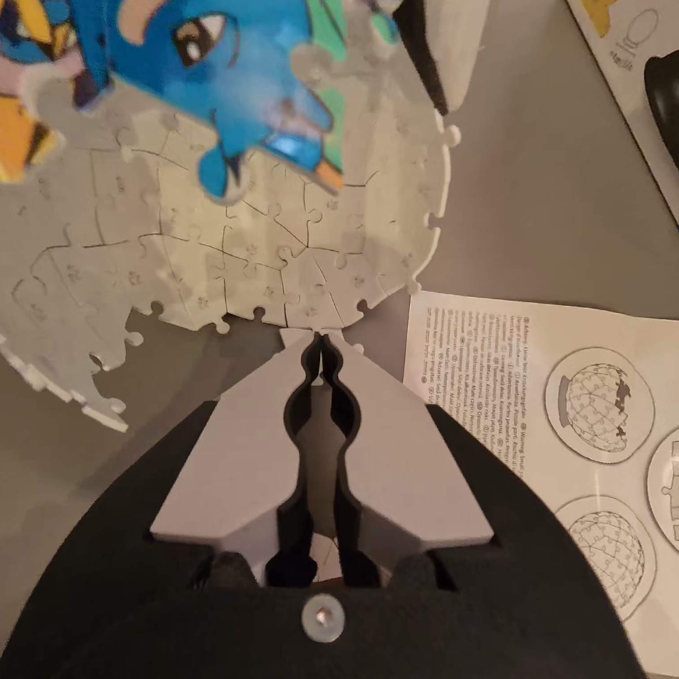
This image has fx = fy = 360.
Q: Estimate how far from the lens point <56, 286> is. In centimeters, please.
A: 9.8 cm
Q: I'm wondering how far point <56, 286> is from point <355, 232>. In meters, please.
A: 0.104 m
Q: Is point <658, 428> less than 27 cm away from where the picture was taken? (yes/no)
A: yes
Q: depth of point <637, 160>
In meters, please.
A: 0.195 m
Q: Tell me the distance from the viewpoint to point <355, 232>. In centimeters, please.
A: 15.1 cm
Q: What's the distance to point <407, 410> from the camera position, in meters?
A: 0.093 m
